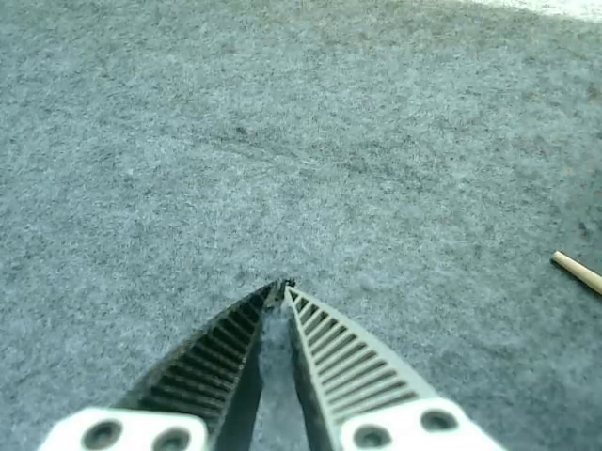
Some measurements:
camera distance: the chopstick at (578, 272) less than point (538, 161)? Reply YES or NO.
YES

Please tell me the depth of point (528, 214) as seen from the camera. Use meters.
0.181 m

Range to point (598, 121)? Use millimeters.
199 mm

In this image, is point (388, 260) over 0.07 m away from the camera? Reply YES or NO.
YES

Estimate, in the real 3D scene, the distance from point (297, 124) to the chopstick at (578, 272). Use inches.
5.5 in

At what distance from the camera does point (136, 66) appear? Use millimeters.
257 mm

